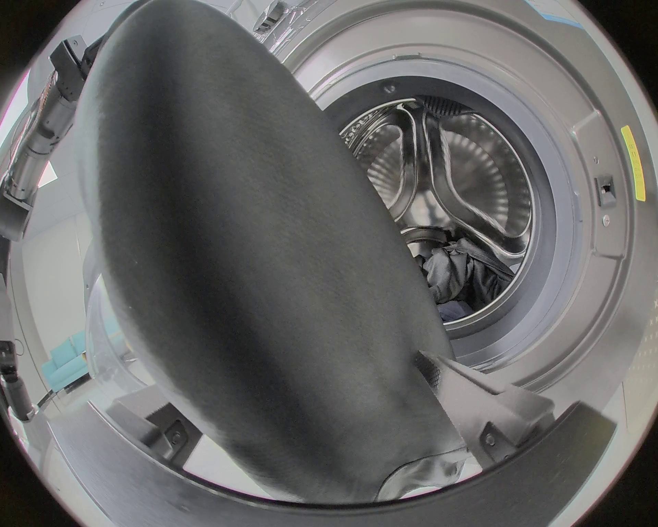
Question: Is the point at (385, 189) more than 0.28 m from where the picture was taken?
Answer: Yes.

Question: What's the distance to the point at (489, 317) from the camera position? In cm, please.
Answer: 16 cm.

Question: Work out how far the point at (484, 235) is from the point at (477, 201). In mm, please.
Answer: 71 mm.

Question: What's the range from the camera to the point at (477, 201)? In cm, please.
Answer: 29 cm.

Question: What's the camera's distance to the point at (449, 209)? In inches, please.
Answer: 13 in.

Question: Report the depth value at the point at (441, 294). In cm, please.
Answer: 24 cm.

